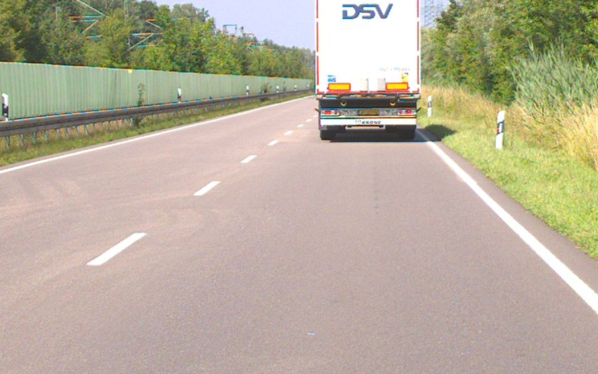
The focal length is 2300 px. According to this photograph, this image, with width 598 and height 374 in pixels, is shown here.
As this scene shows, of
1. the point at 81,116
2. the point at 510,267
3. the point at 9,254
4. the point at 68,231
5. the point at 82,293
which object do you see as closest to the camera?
the point at 82,293

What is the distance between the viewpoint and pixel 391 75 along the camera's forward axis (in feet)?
181

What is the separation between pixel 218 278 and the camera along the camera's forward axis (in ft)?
58.1

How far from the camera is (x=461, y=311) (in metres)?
15.2

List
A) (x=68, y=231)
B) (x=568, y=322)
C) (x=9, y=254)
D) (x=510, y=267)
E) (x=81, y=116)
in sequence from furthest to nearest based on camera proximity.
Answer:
(x=81, y=116) > (x=68, y=231) > (x=9, y=254) > (x=510, y=267) > (x=568, y=322)

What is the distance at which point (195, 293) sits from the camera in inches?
652

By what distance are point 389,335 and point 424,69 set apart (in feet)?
136

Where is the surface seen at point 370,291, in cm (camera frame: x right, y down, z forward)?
(52, 75, 1671)

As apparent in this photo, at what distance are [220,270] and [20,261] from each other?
1.91m

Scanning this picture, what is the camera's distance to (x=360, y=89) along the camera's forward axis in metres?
55.2

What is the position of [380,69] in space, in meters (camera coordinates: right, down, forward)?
(1.95, -2.80, 55.45)

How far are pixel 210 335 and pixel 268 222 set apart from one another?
34.8 feet

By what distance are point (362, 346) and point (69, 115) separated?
39.8 metres

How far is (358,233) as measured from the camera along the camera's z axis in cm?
2291

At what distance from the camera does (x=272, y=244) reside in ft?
69.6

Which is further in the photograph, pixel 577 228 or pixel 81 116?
pixel 81 116

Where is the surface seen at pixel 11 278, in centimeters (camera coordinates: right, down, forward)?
(-220, 69, 1782)

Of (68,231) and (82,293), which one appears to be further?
(68,231)

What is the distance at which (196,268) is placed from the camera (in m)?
18.7

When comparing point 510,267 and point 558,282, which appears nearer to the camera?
point 558,282

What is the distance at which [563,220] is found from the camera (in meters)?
24.5

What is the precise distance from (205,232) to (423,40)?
3239 cm

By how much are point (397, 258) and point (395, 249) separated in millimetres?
851
